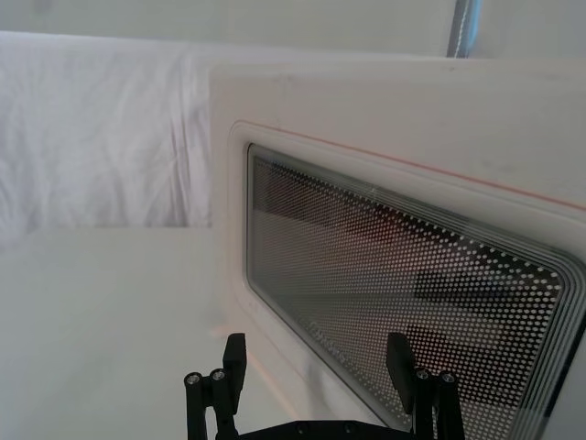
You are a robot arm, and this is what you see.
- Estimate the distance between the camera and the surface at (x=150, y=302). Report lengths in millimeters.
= 427
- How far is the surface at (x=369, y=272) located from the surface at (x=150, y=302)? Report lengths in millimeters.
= 319
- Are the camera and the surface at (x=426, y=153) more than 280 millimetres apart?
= no
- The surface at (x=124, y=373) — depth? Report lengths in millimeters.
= 325
